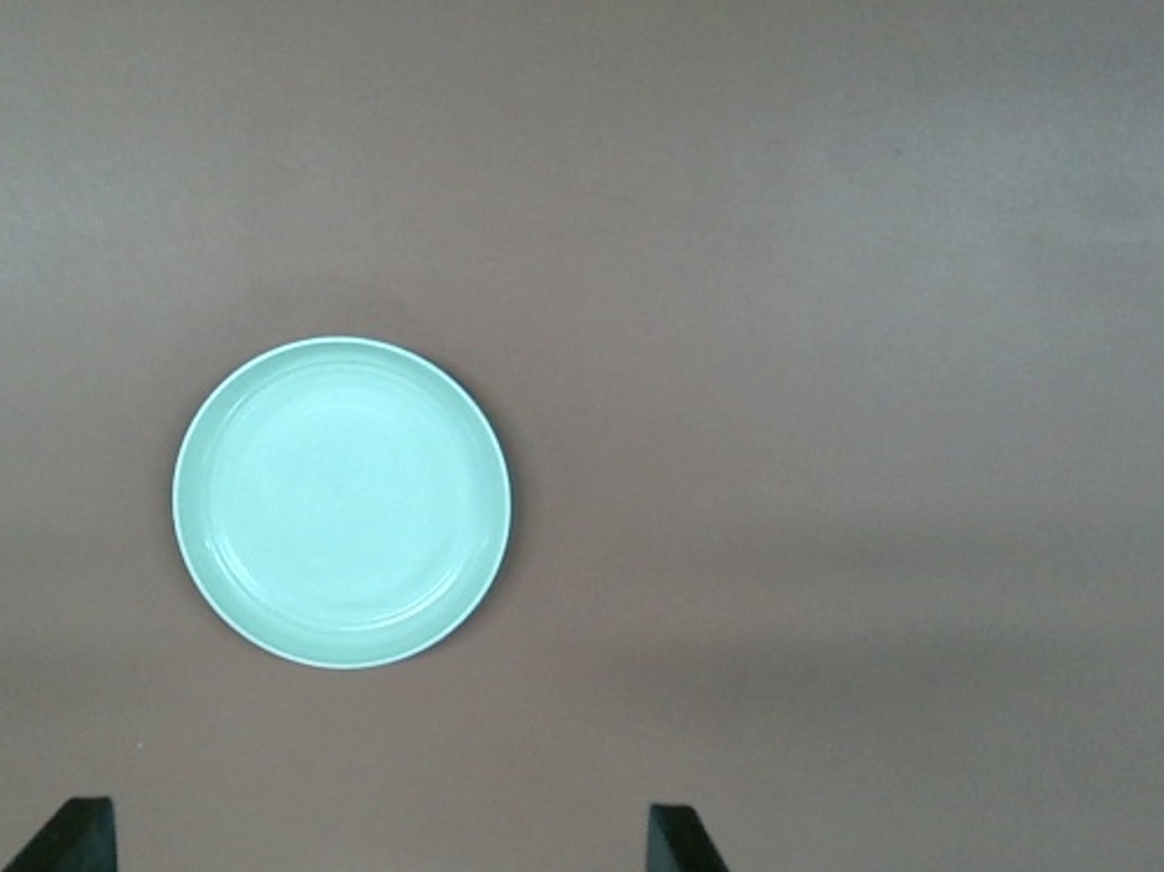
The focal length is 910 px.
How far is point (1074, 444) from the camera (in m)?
0.540
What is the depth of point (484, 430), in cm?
52.4
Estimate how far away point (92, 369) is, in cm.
54.5
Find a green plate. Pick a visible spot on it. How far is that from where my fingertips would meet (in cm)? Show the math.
Where the fingertips would meet: pixel (389, 824), depth ≈ 16.4 cm
Green plate: pixel (341, 504), depth ≈ 55.1 cm
Forward = object depth − fingertip depth = 55.1 − 16.4 = 38.7 cm
Right of the fingertips ≈ -5.5 cm
Down from the fingertips ≈ -5.4 cm
Distance = √(forward² + right² + down²) = √(38.7² + (-5.5)² + (-5.4)²) = 39.5 cm
